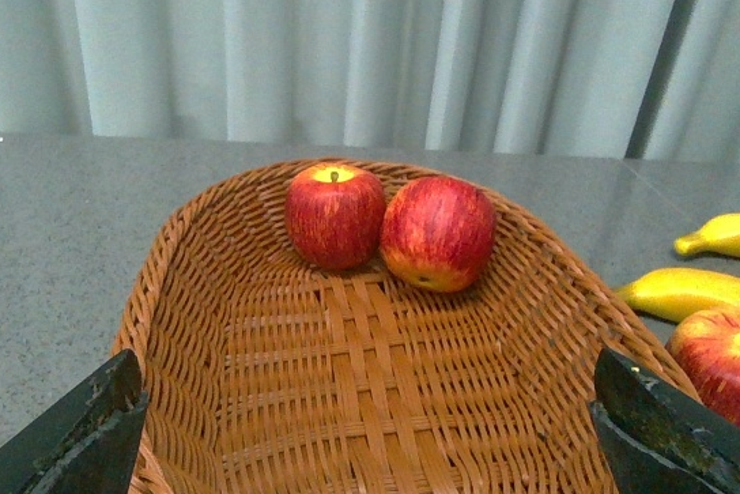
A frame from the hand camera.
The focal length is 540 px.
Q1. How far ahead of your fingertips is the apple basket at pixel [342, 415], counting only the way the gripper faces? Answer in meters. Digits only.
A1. 0.110

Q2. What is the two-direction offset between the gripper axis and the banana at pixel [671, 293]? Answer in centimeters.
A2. right 22.8, down 13.8

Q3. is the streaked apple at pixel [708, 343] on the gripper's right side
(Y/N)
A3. Y.

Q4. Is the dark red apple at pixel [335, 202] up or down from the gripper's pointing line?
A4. down

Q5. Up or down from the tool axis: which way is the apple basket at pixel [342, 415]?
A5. down

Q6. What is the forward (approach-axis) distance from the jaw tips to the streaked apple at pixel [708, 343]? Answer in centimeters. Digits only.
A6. 12.2

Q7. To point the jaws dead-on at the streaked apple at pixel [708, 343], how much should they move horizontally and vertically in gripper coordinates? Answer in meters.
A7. right 0.183, down 0.106

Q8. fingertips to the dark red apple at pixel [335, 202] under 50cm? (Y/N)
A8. Y.

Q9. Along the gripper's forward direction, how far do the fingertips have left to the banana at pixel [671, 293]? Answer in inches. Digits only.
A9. 8.3

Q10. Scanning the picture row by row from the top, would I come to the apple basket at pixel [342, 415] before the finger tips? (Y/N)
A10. N.

